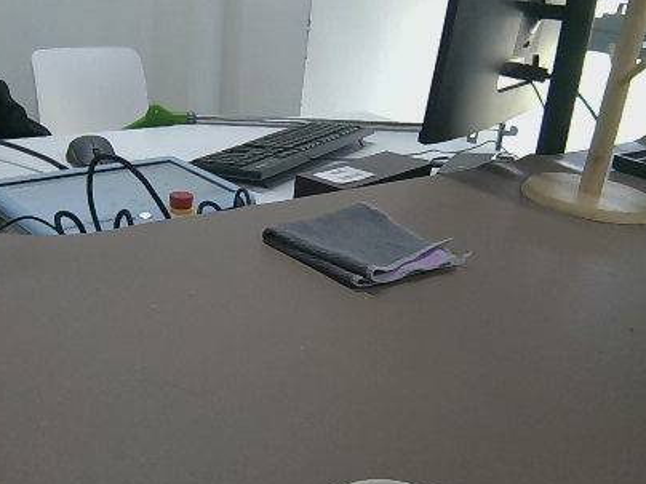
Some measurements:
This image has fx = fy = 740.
1. Depth to the surface at (573, 264), please. A rough figure will do.
67 cm
2. Depth of the surface at (111, 107) from the viewer? A rough figure will do.
213 cm
3. What's the range from the camera to the surface at (80, 289)? A rough figure will do.
51 cm
4. Tell me the distance from the viewpoint to the surface at (192, 163). A rough figure will do.
117 cm
5. Distance of the surface at (175, 160) from the lens? A rough figure will do.
109 cm
6. camera to the surface at (239, 134) distance pls
A rough figure will do.
143 cm
